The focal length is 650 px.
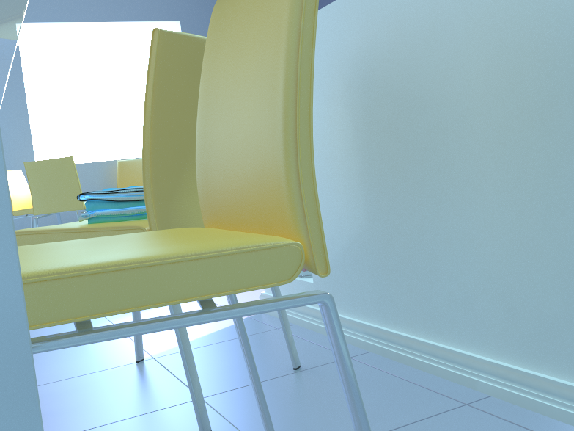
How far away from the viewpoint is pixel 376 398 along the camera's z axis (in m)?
1.21

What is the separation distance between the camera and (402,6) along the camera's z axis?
4.06ft

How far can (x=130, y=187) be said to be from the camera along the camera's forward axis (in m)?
1.39

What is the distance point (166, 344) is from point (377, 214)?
0.74 meters

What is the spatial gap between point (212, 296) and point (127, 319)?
172cm

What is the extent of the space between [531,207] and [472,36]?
0.30 m

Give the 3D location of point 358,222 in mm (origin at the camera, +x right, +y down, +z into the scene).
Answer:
(164, 15, 1494)

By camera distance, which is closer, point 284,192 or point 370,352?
point 284,192

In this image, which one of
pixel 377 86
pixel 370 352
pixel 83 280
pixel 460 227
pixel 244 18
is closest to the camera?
pixel 83 280

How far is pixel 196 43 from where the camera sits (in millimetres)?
1153

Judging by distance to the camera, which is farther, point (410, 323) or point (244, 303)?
point (410, 323)

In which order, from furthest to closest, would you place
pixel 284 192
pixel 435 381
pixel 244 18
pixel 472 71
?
pixel 435 381, pixel 472 71, pixel 244 18, pixel 284 192

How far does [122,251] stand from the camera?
2.20 ft

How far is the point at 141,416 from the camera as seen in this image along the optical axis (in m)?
1.26

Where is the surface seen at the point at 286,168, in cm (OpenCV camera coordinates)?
(0, -5, 64)

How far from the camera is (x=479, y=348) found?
1.18 meters

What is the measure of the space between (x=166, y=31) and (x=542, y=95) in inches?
24.2

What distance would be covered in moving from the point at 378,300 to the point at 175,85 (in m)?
0.66

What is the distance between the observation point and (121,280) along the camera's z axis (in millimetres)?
555

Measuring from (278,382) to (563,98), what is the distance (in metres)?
0.79

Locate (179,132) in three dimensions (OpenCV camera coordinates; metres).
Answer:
(-0.19, -0.15, 1.16)

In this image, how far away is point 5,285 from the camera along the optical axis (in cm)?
38

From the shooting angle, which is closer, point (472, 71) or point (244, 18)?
point (244, 18)
